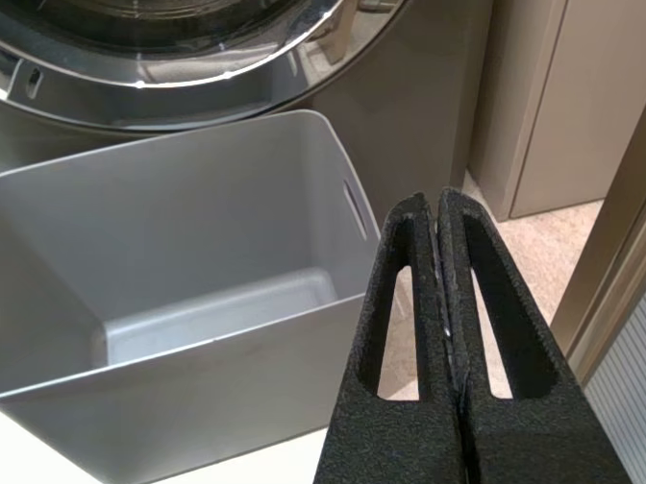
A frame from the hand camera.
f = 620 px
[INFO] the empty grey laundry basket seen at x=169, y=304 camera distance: 33.9 in
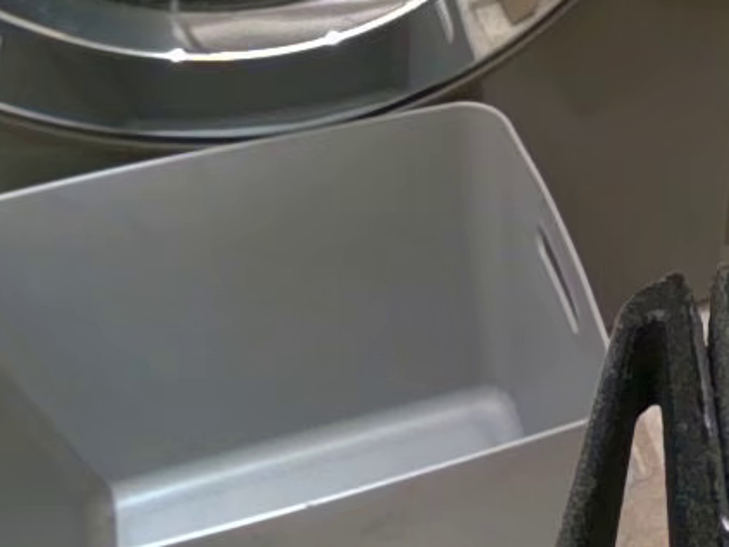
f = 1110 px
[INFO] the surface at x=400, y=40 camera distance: 25.6 in
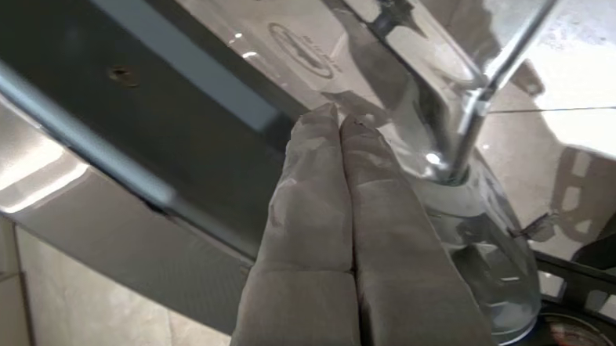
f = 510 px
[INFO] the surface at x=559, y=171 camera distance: 31.2 in
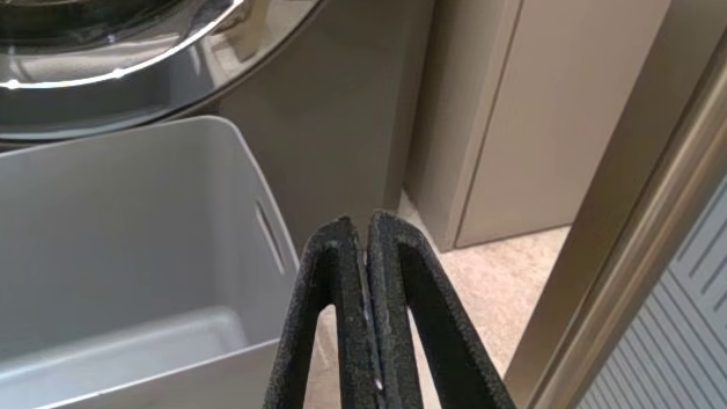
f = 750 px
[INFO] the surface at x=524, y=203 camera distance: 36.2 in
